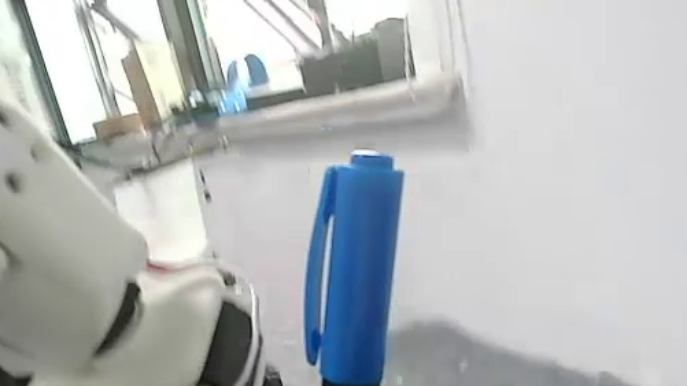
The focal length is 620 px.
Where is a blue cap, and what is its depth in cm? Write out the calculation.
Location: (362, 190)
Opposite edges: (338, 384), (362, 151)
Size in pixels = sqrt((362 - 338)^2 + (384 - 151)^2) = 234 px
Real size ≈ 4.3 cm
Distance from the camera = focal length * real size / size in pixels = 620 * 4.3 / 234 = 11.4 cm
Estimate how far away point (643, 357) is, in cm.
51.3
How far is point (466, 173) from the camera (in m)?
0.620
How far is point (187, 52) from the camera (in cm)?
132.7
